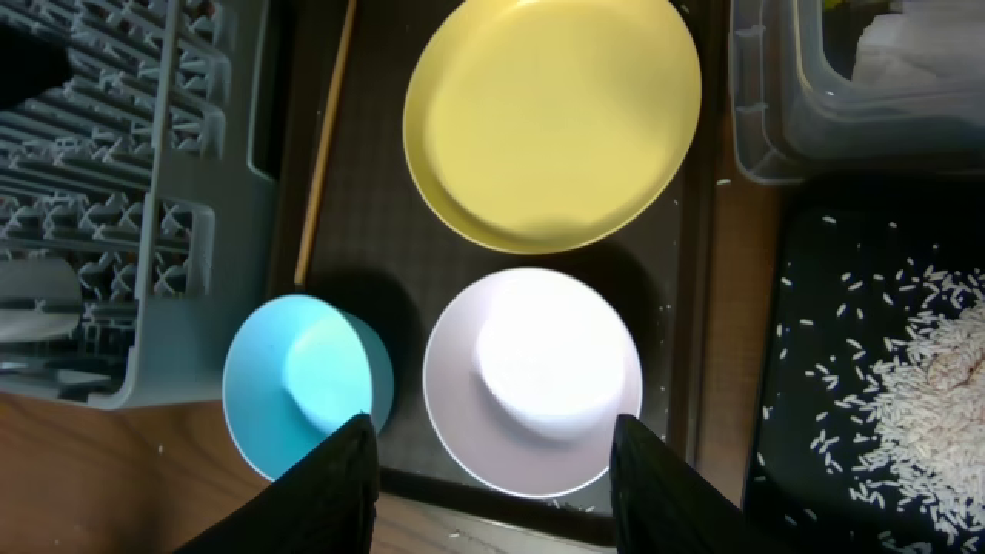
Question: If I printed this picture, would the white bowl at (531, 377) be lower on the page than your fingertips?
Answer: no

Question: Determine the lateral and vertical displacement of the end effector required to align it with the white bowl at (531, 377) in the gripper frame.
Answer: 1.0 inches to the right and 4.5 inches down

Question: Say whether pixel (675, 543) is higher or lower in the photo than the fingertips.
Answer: lower

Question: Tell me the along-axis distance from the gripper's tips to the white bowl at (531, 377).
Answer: 7.1 inches

